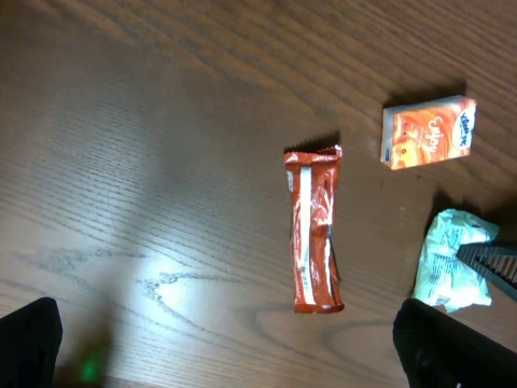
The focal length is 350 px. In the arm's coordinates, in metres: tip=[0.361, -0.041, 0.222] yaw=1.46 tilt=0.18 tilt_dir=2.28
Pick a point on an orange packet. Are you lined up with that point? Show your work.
Orange packet: at (425, 128)
Spot straight below the gripper: (193, 150)
Offset right in the image ≈ 0.197 m
Offset up in the image ≈ 0.023 m
Image right, in the arm's axes = (cos(yaw), sin(yaw)) = (cos(1.46), sin(1.46)) = (0.111, 0.994)
Image up, in the arm's axes = (-sin(yaw), cos(yaw)) = (-0.994, 0.111)
Move = offset right × image right + offset up × image up = 0.197 × (0.111, 0.994) + 0.023 × (-0.994, 0.111) = (-0.001, 0.198) m
Goal = tip + move = (0.361, -0.041) + (-0.001, 0.198) = (0.360, 0.157) m
Length of the move = √((-0.001)² + 0.198²) = 0.198 m
Lined up (within 0.02 m)? 0.198 ≥ 0.02, so no
